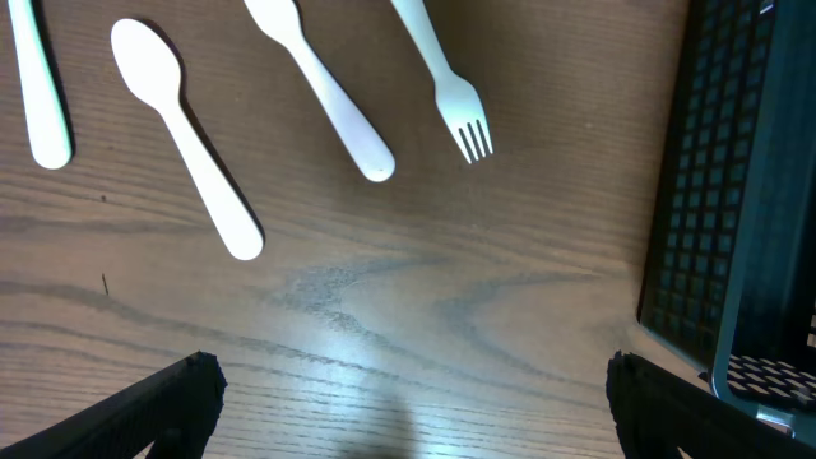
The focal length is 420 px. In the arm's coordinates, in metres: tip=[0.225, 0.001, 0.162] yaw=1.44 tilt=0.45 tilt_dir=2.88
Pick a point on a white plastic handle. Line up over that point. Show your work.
White plastic handle: at (49, 139)
Where the gripper would land: (393, 279)
Gap right in the picture: about -0.212 m
Gap up in the picture: about 0.086 m
Picture right, in the arm's axes = (cos(yaw), sin(yaw)) = (cos(1.44), sin(1.44)) = (0.130, 0.991)
Picture up, in the arm's axes = (-sin(yaw), cos(yaw)) = (-0.991, 0.130)
Move = gap right * picture right + gap up * picture up = -0.212 * (0.130, 0.991) + 0.086 * (-0.991, 0.130) = (-0.113, -0.199) m
Goal = tip + move = (0.225, 0.001) + (-0.113, -0.199) = (0.112, -0.198) m
Distance to move = sqrt((-0.113)^2 + (-0.199)^2) = 0.229 m
Lined up to begin with (within 0.02 m)? 0.229 >= 0.02, so no
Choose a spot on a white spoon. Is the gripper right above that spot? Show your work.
White spoon: at (145, 58)
Where the gripper would land: (393, 279)
Gap right in the picture: about -0.154 m
Gap up in the picture: about 0.138 m
Picture right, in the arm's axes = (cos(yaw), sin(yaw)) = (cos(1.44), sin(1.44)) = (0.130, 0.991)
Picture up, in the arm's axes = (-sin(yaw), cos(yaw)) = (-0.991, 0.130)
Move = gap right * picture right + gap up * picture up = -0.154 * (0.130, 0.991) + 0.138 * (-0.991, 0.130) = (-0.157, -0.135) m
Goal = tip + move = (0.225, 0.001) + (-0.157, -0.135) = (0.068, -0.134) m
Distance to move = sqrt((-0.157)^2 + (-0.135)^2) = 0.207 m
Lined up (within 0.02 m)? 0.207 >= 0.02, so no
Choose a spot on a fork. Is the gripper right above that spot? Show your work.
Fork: at (457, 101)
Where the gripper would land: (393, 279)
Gap right in the picture: about 0.040 m
Gap up in the picture: about 0.113 m
Picture right, in the arm's axes = (cos(yaw), sin(yaw)) = (cos(1.44), sin(1.44)) = (0.130, 0.991)
Picture up, in the arm's axes = (-sin(yaw), cos(yaw)) = (-0.991, 0.130)
Move = gap right * picture right + gap up * picture up = 0.040 * (0.130, 0.991) + 0.113 * (-0.991, 0.130) = (-0.107, 0.054) m
Goal = tip + move = (0.225, 0.001) + (-0.107, 0.054) = (0.118, 0.055) m
Distance to move = sqrt((-0.107)^2 + 0.054^2) = 0.120 m
Lined up (within 0.02 m)? 0.120 >= 0.02, so no
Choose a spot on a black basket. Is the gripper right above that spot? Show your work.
Black basket: at (729, 281)
Where the gripper would land: (393, 279)
Gap right in the picture: about 0.159 m
Gap up in the picture: about 0.010 m
Picture right, in the arm's axes = (cos(yaw), sin(yaw)) = (cos(1.44), sin(1.44)) = (0.130, 0.991)
Picture up, in the arm's axes = (-sin(yaw), cos(yaw)) = (-0.991, 0.130)
Move = gap right * picture right + gap up * picture up = 0.159 * (0.130, 0.991) + 0.010 * (-0.991, 0.130) = (0.011, 0.159) m
Goal = tip + move = (0.225, 0.001) + (0.011, 0.159) = (0.236, 0.160) m
Distance to move = sqrt(0.011^2 + 0.159^2) = 0.159 m
Lined up (within 0.02 m)? 0.159 >= 0.02, so no
